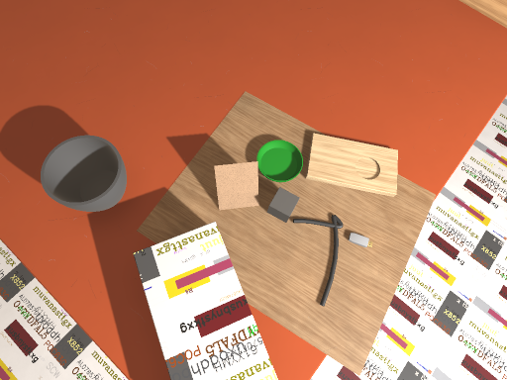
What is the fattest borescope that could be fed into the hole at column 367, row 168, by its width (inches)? 1.5 inches
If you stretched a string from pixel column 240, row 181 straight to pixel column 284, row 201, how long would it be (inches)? 2.7 inches
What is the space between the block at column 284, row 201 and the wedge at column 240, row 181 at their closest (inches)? 0.6 inches
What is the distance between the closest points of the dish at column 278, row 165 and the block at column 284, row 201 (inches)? 0.6 inches
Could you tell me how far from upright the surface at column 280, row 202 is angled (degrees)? 90 deg
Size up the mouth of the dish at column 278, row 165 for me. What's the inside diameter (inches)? 2.7 inches
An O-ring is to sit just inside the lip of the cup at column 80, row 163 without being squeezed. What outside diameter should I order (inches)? 3.6 inches
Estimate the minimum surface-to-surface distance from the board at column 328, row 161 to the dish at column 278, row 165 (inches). 0.4 inches
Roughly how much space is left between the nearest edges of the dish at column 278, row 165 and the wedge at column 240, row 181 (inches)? 0.4 inches
